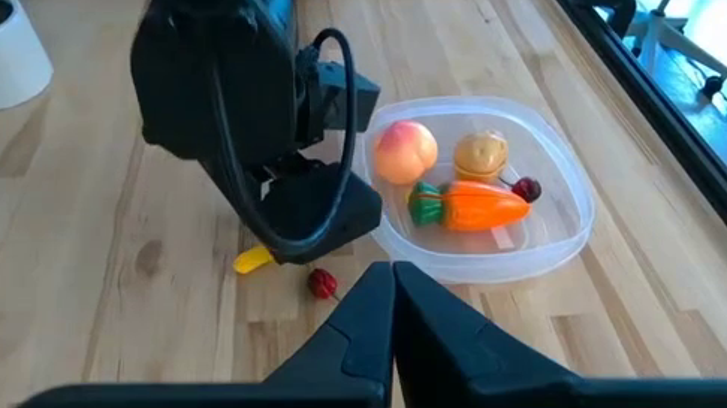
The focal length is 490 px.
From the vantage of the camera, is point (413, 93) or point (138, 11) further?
point (138, 11)

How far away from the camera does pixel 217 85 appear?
200mm

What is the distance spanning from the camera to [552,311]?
0.346 meters

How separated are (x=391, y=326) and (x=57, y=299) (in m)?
0.331

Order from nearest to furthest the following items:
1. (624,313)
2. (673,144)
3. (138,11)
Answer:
(624,313), (673,144), (138,11)

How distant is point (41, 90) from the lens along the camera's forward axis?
462 millimetres

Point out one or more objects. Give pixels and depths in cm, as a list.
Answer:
- potato [479, 153]: 39.2 cm
- peach-coloured fruit [404, 151]: 39.7 cm
- stick [253, 260]: 34.7 cm
- carrot [474, 205]: 36.6 cm

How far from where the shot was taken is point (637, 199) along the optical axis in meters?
0.425

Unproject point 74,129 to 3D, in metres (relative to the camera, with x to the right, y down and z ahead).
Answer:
(-0.265, -0.068, 0.434)

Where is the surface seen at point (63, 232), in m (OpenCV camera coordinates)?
(-0.227, 0.022, 0.360)

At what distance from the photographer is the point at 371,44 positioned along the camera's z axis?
56.0cm

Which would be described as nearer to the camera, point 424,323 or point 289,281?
point 424,323

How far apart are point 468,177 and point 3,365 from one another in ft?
1.143

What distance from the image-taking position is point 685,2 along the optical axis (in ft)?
9.243

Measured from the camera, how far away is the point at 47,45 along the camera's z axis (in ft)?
1.693

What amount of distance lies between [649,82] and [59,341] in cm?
58.7

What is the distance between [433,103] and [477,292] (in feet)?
0.697

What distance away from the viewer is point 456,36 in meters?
0.581
